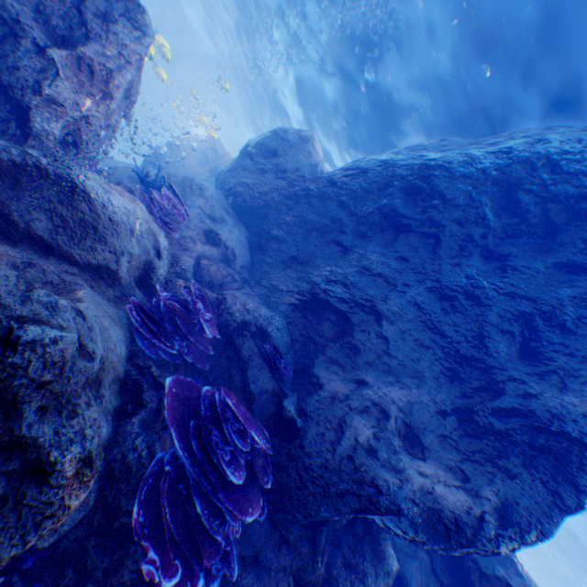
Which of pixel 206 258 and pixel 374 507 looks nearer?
pixel 374 507

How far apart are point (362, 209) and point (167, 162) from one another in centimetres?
919

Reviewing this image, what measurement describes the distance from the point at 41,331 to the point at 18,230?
2.37 metres

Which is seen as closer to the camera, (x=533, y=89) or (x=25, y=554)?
(x=25, y=554)

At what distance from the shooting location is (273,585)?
3766mm

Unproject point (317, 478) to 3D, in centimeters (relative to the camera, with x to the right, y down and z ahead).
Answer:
(32, 244, 387)

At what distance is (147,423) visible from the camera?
348 centimetres

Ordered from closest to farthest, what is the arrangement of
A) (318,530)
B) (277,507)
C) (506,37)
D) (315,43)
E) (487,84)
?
(277,507) < (318,530) < (506,37) < (487,84) < (315,43)

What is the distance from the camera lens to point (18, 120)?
13.4 feet

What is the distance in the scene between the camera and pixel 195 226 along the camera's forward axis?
7.09 m

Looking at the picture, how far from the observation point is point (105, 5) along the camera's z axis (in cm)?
455

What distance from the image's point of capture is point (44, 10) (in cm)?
416

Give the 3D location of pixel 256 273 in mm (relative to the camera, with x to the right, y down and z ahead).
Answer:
(-946, -502, 7473)

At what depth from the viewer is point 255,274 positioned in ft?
24.5

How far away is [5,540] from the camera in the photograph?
185 cm

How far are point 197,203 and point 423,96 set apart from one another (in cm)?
886

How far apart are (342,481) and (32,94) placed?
665cm

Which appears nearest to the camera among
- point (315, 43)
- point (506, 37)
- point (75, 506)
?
point (75, 506)

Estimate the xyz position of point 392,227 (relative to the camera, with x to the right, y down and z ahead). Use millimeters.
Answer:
(2332, -1573, 6941)

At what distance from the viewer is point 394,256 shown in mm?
6574

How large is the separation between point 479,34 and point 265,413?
10730 mm

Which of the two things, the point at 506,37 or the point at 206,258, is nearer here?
the point at 206,258

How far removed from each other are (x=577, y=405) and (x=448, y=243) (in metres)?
3.46
